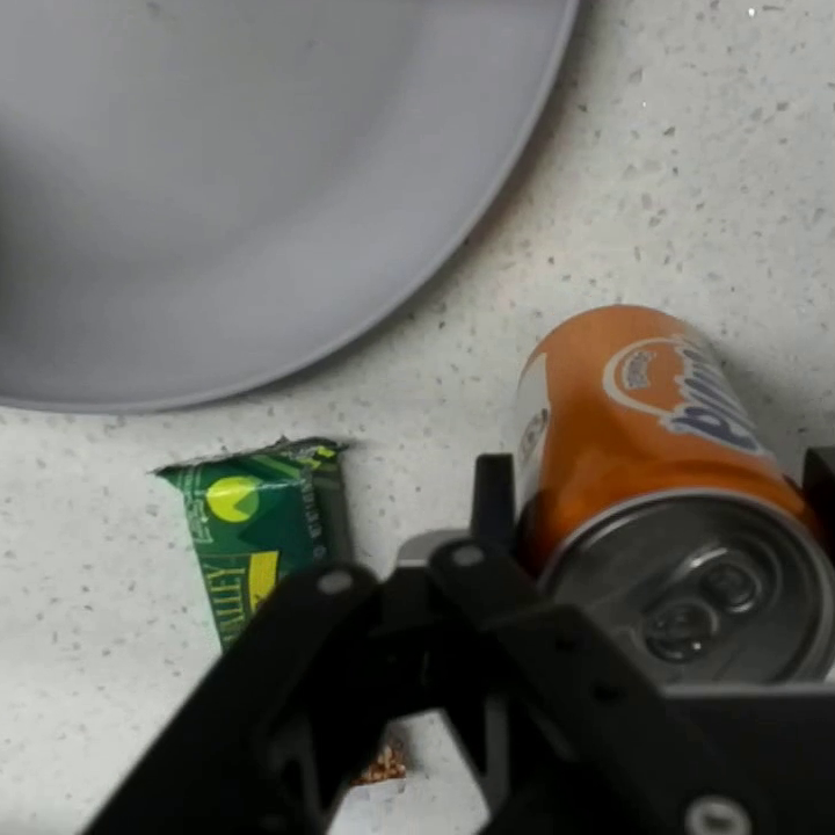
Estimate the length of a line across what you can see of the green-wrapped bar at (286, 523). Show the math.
Actual size ≈ 4.5 cm
Edge pixels: (196, 557), (347, 501)
Size in the image = sqrt((347 - 196)^2 + (557 - 501)^2) = 161 px
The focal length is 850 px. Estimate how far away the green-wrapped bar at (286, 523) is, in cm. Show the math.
Distance = focal length * actual size / size in the image = 850 * 4.5 / 161 = 23.8 cm
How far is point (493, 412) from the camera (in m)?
0.25
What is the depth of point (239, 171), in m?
0.22
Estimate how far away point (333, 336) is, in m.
0.22
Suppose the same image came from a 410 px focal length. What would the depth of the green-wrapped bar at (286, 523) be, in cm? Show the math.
Distance = focal length * actual size / size in the image = 410 * 4.5 / 161 = 11.5 cm
